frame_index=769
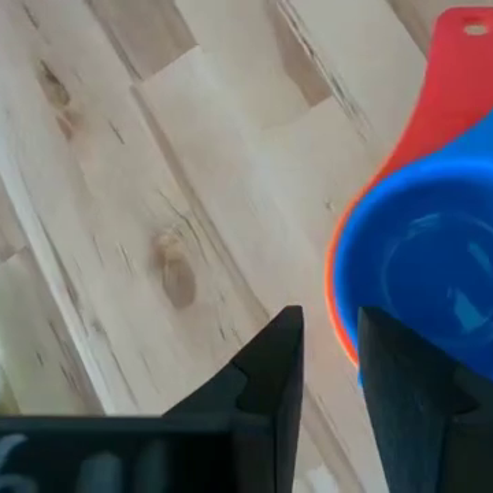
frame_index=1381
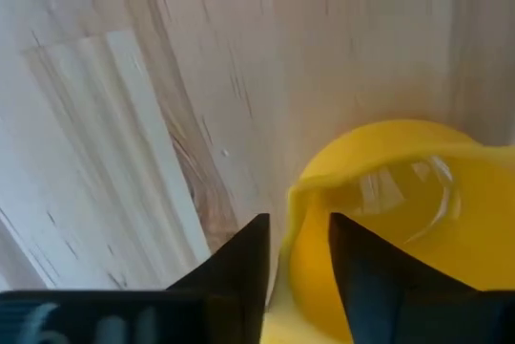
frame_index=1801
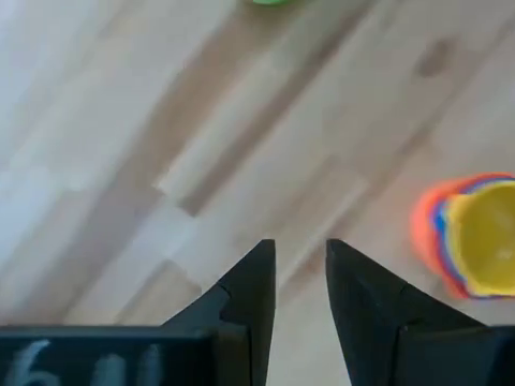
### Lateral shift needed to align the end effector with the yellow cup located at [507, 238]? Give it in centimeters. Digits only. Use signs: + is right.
14.9

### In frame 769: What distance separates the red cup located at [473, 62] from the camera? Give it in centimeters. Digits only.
15.0

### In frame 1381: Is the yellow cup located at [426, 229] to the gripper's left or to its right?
right

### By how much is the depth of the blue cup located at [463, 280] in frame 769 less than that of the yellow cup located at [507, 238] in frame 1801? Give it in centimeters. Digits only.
8.7

